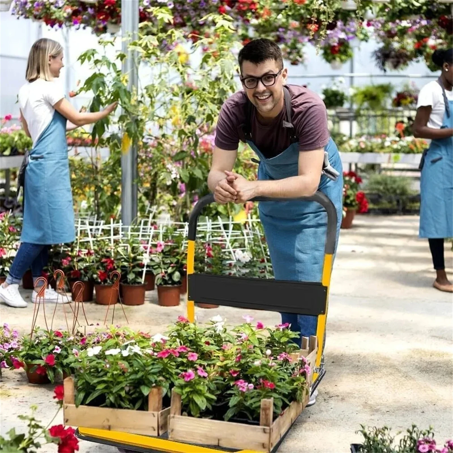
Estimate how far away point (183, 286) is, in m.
5.18
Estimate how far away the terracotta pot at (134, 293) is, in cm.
499.2
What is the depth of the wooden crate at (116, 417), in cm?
260.2
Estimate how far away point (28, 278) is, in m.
5.47
